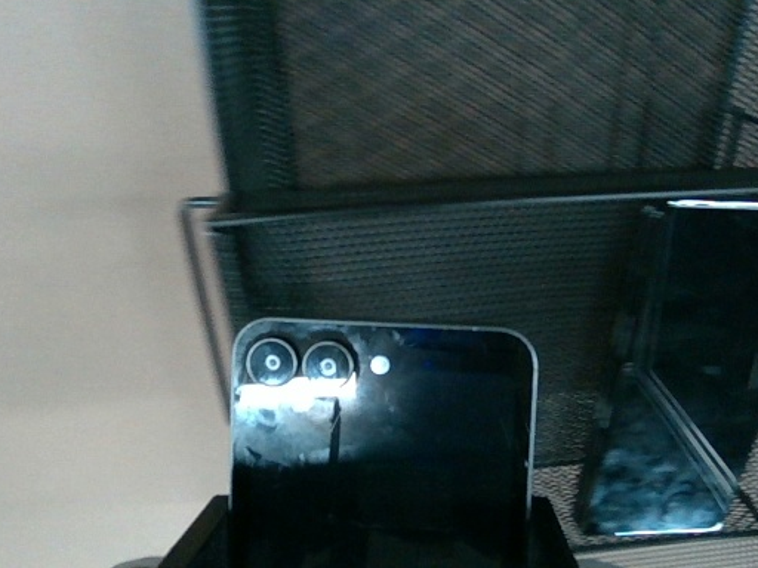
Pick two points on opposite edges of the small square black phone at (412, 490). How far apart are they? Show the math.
Actual size ≈ 7.5 cm
Opposite edges: (231, 482), (531, 496)
Apparent size = √((531 - 231)² + (496 - 482)²) = 300 px
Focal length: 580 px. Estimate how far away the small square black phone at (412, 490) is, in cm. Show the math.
Distance from the camera = focal length × actual size / apparent size = 580 × 7.5 / 300 = 14.5 cm
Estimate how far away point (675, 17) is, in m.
0.286
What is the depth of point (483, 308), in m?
0.201
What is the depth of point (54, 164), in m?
0.287
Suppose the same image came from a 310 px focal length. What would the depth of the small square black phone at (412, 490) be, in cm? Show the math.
Distance from the camera = focal length × actual size / apparent size = 310 × 7.5 / 300 = 7.8 cm
